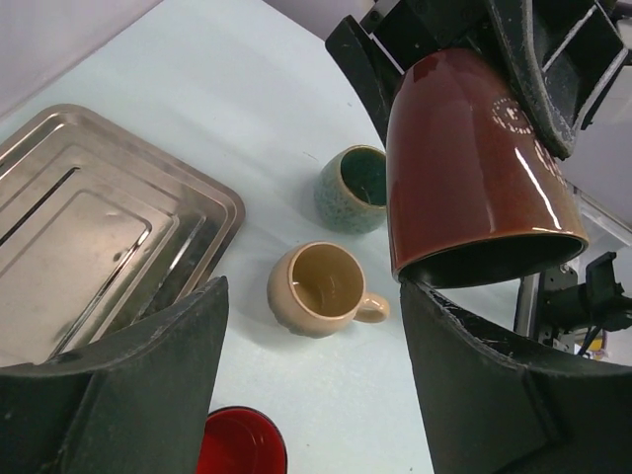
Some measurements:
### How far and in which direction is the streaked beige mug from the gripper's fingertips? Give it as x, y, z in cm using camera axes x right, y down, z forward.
[-0.1, 3.7, 31.2]

